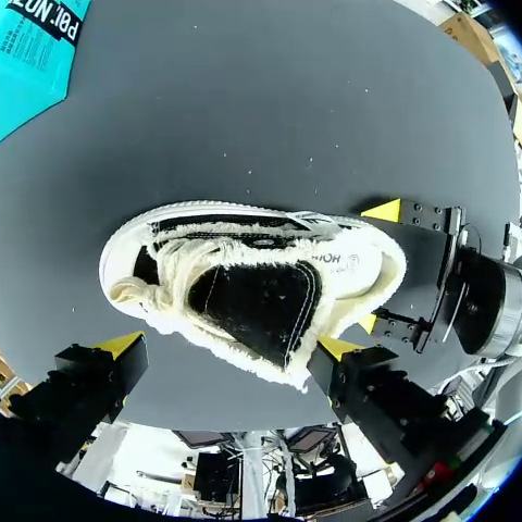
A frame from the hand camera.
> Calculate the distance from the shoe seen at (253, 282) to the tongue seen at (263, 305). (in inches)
~0.5 inches
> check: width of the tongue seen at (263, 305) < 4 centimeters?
Nope
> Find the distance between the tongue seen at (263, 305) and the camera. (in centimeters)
~10.9 centimeters
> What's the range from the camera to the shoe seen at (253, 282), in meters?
~0.112 meters
